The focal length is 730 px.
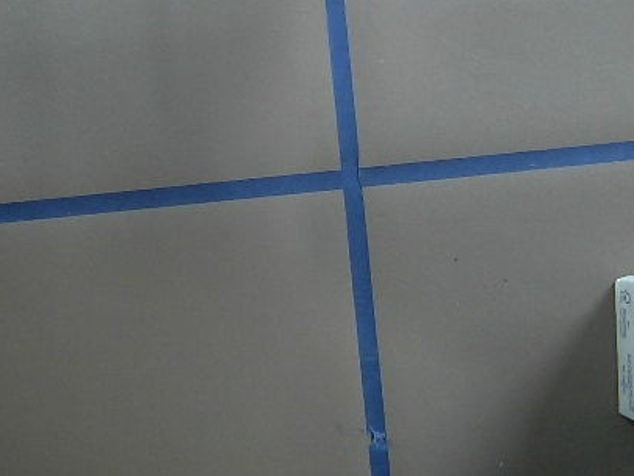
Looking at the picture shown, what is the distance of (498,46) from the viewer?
0.372 meters

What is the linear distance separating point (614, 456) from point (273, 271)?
7.86 inches

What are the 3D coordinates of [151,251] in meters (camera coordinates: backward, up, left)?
(-0.367, -0.007, 0.084)

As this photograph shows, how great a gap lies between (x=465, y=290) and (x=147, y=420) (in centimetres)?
17.5

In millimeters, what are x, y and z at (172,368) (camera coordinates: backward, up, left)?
(-368, -67, 73)

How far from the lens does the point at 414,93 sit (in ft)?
1.217

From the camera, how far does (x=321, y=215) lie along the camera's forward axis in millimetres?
370

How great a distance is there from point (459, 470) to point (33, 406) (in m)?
0.220

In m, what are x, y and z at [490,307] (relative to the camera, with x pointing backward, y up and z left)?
(-0.374, -0.036, -0.089)

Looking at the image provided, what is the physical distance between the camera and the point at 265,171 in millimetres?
369

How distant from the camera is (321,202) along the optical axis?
1.214ft

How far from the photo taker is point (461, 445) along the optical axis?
375 mm

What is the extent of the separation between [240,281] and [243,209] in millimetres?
37

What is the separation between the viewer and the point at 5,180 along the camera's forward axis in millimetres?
364

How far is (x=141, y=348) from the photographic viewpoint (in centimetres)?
36.8

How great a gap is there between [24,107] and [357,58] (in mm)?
170

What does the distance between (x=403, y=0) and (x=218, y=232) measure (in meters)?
0.150

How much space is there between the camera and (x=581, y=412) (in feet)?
1.237
